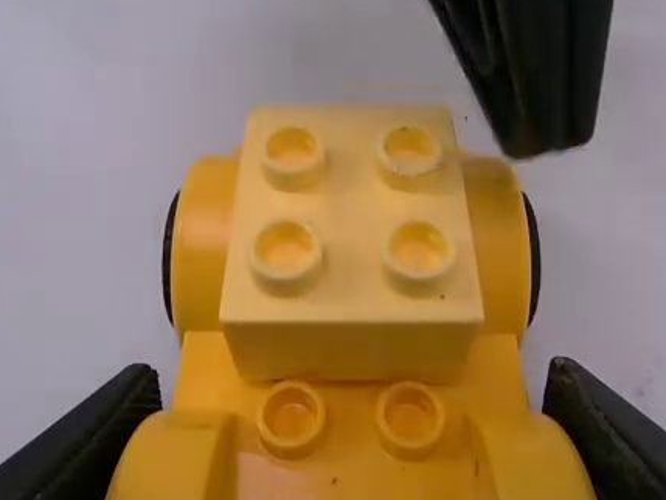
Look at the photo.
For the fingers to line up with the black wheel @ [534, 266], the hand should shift thirty-one millimetres to the right.
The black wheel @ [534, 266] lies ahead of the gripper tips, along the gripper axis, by fourteen millimetres.
